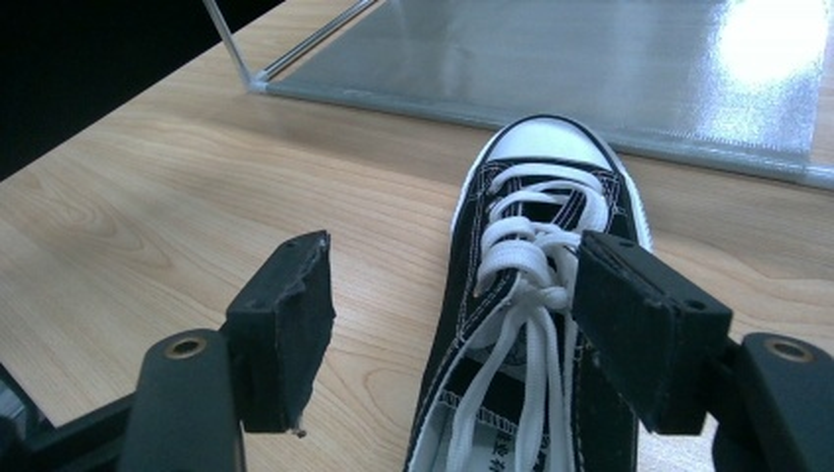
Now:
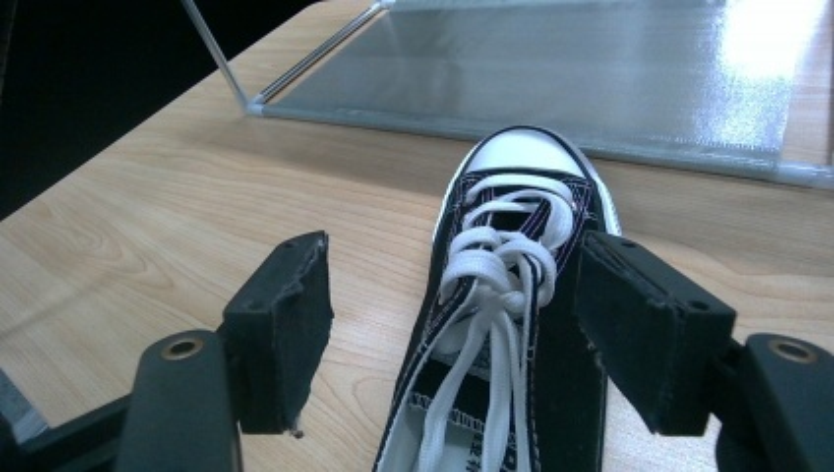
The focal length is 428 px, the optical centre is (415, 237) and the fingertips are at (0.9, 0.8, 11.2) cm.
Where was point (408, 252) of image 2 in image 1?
[421, 241]
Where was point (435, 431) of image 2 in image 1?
[464, 430]
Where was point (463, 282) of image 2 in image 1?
[504, 274]
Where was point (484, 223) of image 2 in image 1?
[515, 213]
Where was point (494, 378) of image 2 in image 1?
[529, 377]
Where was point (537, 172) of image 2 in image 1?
[566, 163]
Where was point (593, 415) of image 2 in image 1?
[628, 420]
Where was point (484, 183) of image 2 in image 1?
[511, 172]
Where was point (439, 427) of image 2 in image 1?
[468, 426]
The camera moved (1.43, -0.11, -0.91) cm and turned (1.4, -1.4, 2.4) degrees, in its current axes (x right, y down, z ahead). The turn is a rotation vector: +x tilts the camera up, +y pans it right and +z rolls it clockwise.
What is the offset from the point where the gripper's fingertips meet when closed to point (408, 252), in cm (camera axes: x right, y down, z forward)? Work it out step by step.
In image 1: (421, 241)
Lens distortion: small
Without the rotation = (421, 241) rotated by (-1.4, 1.4, -2.4) degrees = (432, 251)
Disparity in x = 432 - 408 = 24 px
Pixels from centre = 432 - 415 = 17 px
Depth = (focal length * move right - pixels from centre * move ahead) / disparity = (428 * 1.43 - 17 * (-0.91)) / 24 = (612.04 - (-15.47)) / 24 = 627.51 / 24 = 26.1 cm
Right of the camera = (x - centre x) * depth / focal length = (408 - 415) * 26.1 / 428 = -0.4 cm
Down from the camera = (y - centre y) * depth / focal length = (252 - 237) * 26.1 / 428 = 0.9 cm
From the fingertips = (right, down, depth) - fingertips = (-0.4, 0.9, 26.1) - (0.9, 0.8, 11.2) = (-1.3, 0.1, 14.9) cm
Between the fingers? no
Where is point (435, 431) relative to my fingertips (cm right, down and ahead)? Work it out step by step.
In image 1: (464, 430)
Lens distortion: small
Without the rotation = (464, 430) rotated by (-1.4, 1.4, -2.4) degrees = (484, 441)
Disparity in x = 484 - 435 = 49 px
Pixels from centre = 484 - 415 = 69 px
Depth = (focal length * move right - pixels from centre * move ahead) / disparity = (428 * 1.43 - 69 * (-0.91)) / 49 = (612.04 - (-62.79)) / 49 = 674.83 / 49 = 13.8 cm
Right of the camera = (x - centre x) * depth / focal length = (435 - 415) * 13.8 / 428 = 0.6 cm
Down from the camera = (y - centre y) * depth / focal length = (431 - 237) * 13.8 / 428 = 6.3 cm
From the fingertips = (right, down, depth) - fingertips = (0.6, 6.3, 13.8) - (0.9, 0.8, 11.2) = (-0.3, 5.5, 2.6) cm
Between the fingers? no
